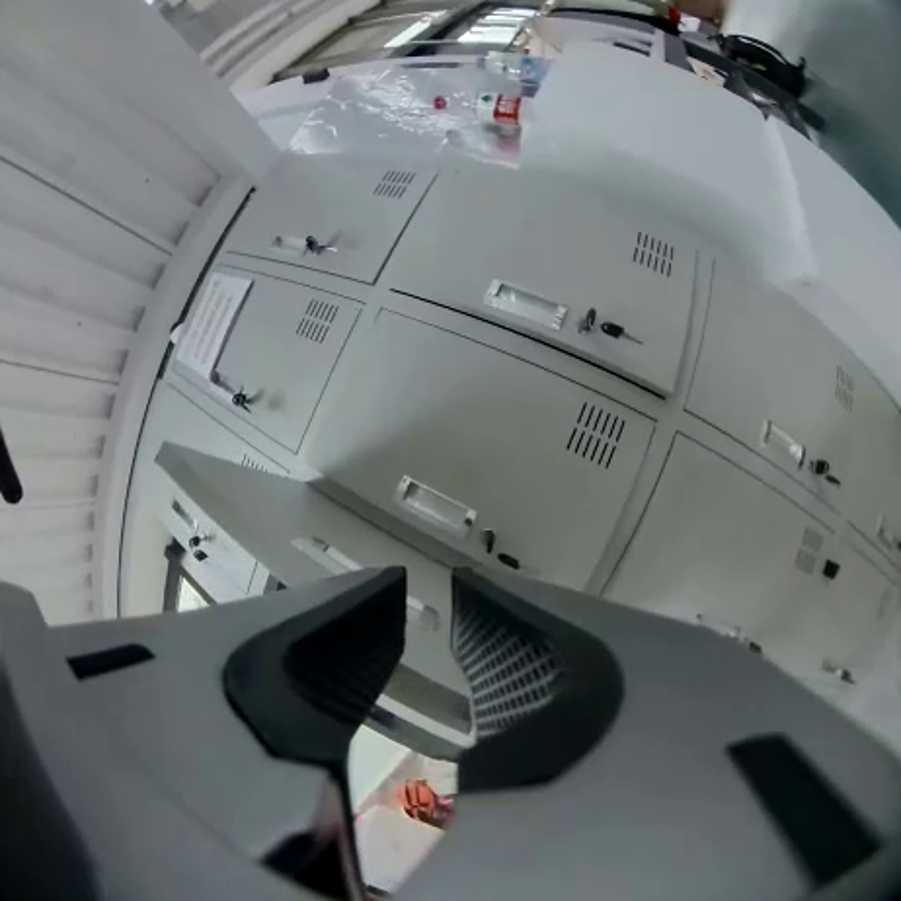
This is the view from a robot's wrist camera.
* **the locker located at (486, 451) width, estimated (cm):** 25
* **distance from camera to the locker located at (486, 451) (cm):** 37
